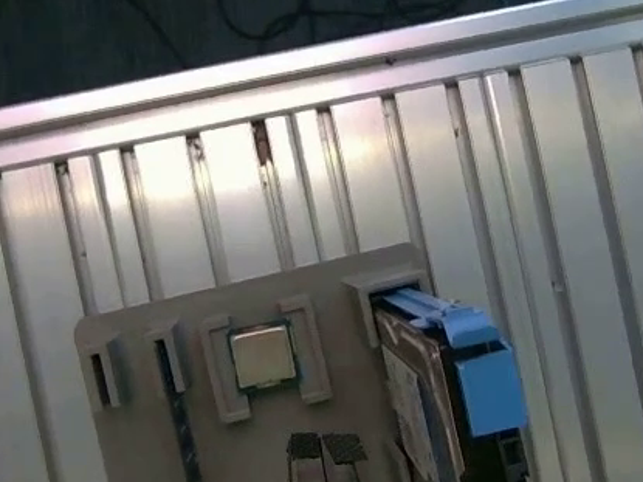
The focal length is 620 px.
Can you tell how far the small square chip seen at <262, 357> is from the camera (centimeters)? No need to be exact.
35
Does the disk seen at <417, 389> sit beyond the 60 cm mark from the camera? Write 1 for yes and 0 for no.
0
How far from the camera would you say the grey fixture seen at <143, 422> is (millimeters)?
352
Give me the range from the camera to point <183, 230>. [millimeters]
361
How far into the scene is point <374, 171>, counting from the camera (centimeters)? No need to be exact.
37
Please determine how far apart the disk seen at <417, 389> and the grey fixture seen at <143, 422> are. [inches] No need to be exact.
7
